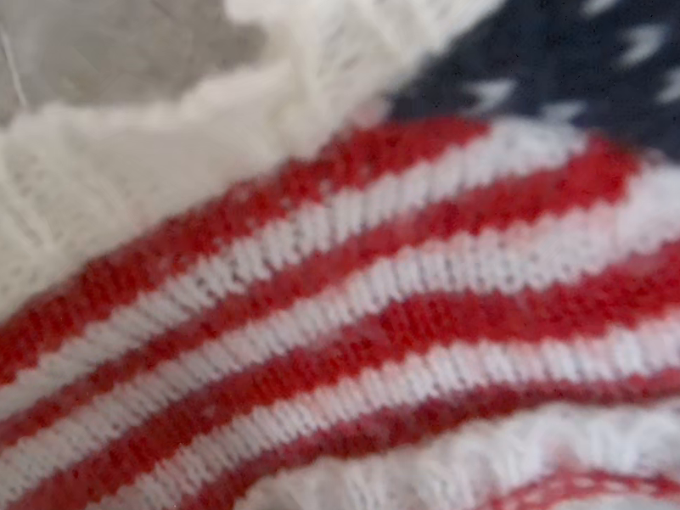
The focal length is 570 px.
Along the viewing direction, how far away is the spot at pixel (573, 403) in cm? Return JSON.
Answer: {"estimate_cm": 9.3}
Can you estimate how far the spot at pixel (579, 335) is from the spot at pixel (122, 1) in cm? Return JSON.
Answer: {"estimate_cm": 7.2}
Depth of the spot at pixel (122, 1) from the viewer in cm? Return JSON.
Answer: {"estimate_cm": 6.2}
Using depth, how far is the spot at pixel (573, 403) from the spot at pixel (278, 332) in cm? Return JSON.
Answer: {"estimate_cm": 4.3}
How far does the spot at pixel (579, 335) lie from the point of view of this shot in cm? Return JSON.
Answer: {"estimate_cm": 8.8}
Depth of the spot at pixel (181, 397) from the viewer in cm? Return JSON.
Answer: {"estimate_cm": 7.9}
